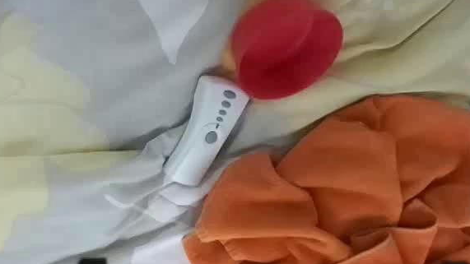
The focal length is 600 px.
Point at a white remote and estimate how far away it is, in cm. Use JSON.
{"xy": [220, 99], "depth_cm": 67.1}
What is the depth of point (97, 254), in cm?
73.7
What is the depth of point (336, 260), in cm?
72.6
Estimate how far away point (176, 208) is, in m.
0.743
